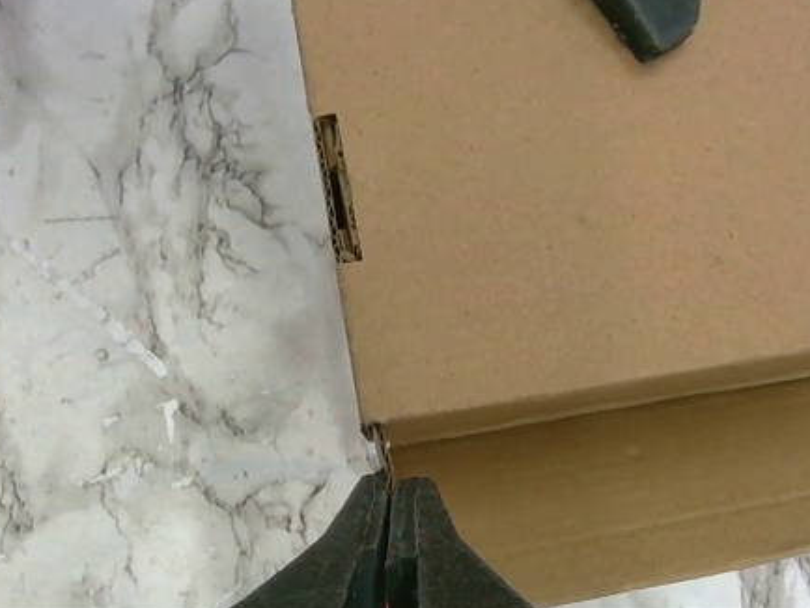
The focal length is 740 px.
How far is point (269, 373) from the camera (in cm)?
35.4
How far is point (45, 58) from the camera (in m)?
0.346
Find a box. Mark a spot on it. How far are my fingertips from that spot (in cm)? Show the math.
Where the fingertips would meet: pixel (395, 487), depth ≈ 14.9 cm
Box: pixel (684, 308), depth ≈ 14.1 cm
Forward = object depth - fingertip depth = 14.1 - 14.9 = -0.8 cm
Right of the fingertips ≈ 5.6 cm
Down from the fingertips ≈ -3.5 cm
Total distance = √(forward² + right² + down²) = √((-0.8)² + 5.6² + (-3.5)²) = 6.7 cm
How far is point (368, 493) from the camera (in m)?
0.129
